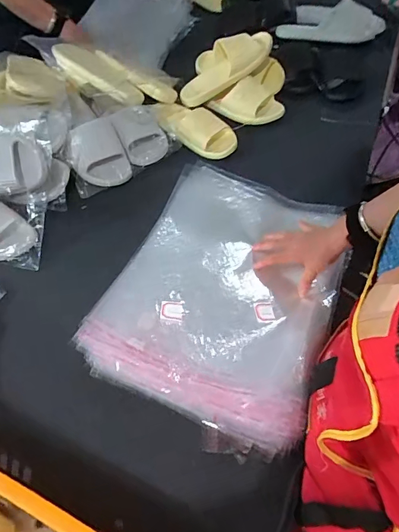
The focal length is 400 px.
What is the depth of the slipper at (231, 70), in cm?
94.5
